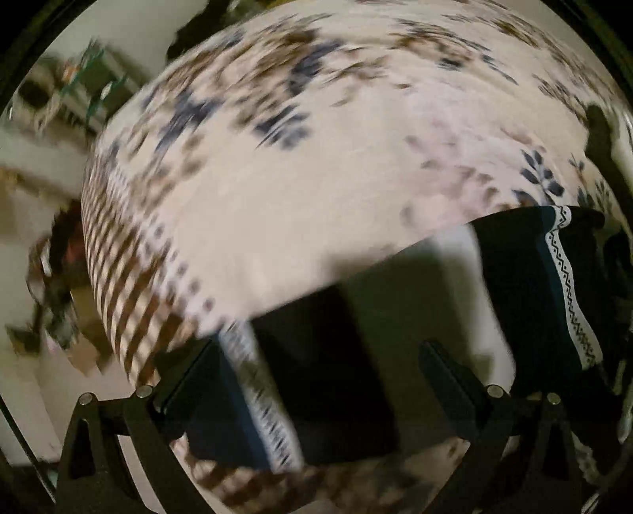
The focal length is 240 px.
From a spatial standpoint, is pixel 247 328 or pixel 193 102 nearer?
pixel 247 328

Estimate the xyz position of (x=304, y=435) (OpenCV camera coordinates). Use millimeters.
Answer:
(-8, 102, 121)

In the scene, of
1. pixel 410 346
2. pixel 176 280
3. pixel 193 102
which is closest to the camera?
pixel 410 346

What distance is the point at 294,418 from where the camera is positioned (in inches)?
4.92

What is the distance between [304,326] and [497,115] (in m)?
0.26

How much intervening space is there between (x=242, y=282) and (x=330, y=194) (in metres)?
0.08

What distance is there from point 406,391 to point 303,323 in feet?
0.24

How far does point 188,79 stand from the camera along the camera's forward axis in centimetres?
23.5

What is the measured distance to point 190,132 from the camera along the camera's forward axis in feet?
0.66

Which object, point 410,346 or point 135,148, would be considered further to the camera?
point 135,148

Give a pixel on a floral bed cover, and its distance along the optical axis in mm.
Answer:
(317, 150), 169 mm

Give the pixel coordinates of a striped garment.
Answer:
[554,285]

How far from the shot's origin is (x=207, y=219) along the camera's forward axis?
16.9 centimetres

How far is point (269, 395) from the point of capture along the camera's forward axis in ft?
0.43

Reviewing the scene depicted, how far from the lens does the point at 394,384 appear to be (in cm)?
12.2

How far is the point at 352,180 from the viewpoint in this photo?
0.16 meters

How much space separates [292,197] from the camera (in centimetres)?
16.2

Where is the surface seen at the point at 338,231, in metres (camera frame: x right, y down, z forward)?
(0.013, -0.023, 0.152)

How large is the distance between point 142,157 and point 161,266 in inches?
6.19
